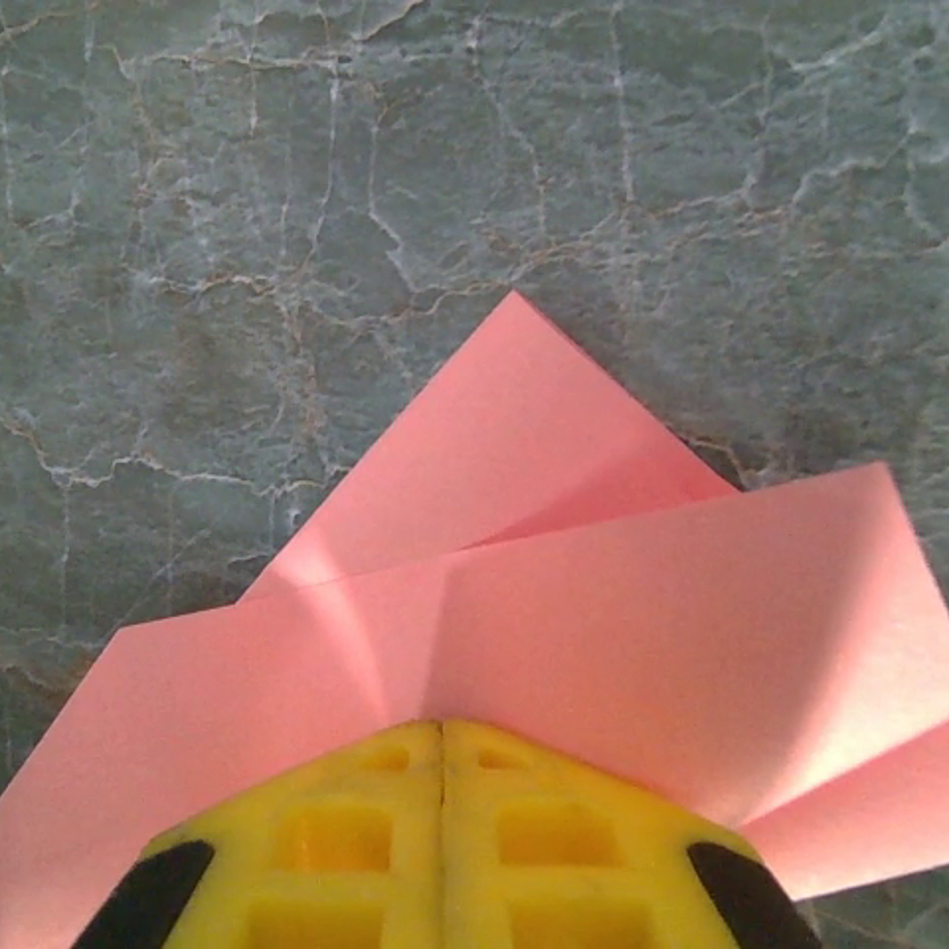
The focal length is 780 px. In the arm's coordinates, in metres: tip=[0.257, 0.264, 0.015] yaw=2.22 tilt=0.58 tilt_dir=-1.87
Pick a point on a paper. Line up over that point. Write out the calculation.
Paper: at (750, 653)
Spot straight below the gripper: (455, 755)
Offset right in the image ≈ 0.034 m
Offset up in the image ≈ 0.018 m
Image right, in the arm's axes = (cos(yaw), sin(yaw)) = (cos(2.22), sin(2.22)) = (-0.605, 0.797)
Image up, in the arm's axes = (-sin(yaw), cos(yaw)) = (-0.797, -0.605)
Move = offset right × image right + offset up × image up = 0.034 × (-0.605, 0.797) + 0.018 × (-0.797, -0.605) = (-0.035, 0.016) m
New position = tip + move = (0.257, 0.264) + (-0.035, 0.016) = (0.222, 0.280) m
Distance to move = √((-0.035)² + 0.016²) = 0.038 m
Lined up to begin with (within 0.02 m)? 0.038 ≥ 0.02, so no
